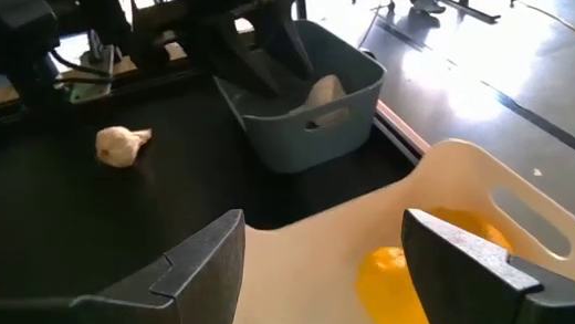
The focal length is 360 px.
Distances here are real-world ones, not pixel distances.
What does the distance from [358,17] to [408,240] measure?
3.10 meters

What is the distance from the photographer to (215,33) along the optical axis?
27.0 centimetres

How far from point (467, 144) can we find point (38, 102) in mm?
515

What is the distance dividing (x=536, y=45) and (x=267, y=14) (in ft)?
8.41

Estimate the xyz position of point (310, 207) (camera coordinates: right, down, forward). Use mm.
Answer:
(21, 41, 324)

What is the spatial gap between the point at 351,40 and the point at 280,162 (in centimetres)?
247.4

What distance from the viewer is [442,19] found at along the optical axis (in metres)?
2.70

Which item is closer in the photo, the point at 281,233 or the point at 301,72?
the point at 281,233

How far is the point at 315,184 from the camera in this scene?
1.132ft

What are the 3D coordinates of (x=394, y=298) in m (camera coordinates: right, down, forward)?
(0.061, 0.078, 0.204)

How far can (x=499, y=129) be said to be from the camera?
167.0cm

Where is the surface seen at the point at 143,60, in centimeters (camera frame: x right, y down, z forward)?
(-10.3, -7.3, 25.9)

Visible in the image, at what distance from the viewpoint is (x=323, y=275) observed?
26.2cm

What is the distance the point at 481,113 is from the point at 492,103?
117 millimetres

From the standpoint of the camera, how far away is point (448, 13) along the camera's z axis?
277.5 cm

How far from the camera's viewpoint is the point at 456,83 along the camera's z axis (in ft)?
6.63

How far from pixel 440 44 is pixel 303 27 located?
7.457 ft

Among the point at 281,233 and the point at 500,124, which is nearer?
the point at 281,233

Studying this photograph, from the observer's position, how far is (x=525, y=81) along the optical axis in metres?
1.95

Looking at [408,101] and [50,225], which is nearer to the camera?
[50,225]

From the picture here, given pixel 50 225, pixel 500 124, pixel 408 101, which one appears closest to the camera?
pixel 50 225

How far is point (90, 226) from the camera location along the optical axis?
340 millimetres

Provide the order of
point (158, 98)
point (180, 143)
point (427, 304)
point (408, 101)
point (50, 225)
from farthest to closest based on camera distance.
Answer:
point (408, 101) > point (158, 98) > point (180, 143) > point (50, 225) > point (427, 304)
